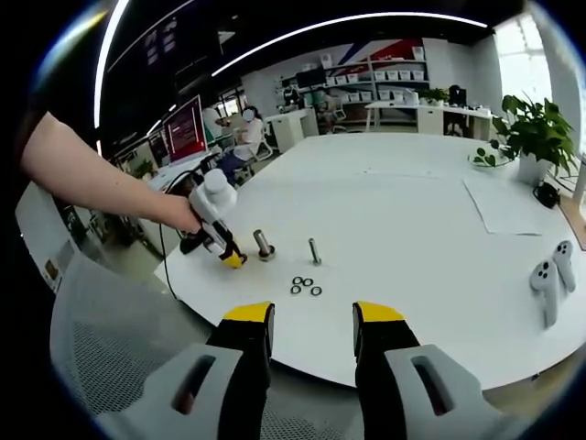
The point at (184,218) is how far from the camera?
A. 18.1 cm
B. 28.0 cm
B.
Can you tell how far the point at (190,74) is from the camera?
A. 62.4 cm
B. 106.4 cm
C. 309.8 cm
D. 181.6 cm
C.
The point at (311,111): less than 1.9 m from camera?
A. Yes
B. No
B.
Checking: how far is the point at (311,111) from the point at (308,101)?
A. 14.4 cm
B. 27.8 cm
B.
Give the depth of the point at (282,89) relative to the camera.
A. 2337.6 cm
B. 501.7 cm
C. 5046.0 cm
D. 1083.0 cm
B.
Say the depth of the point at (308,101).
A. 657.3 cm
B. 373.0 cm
B.
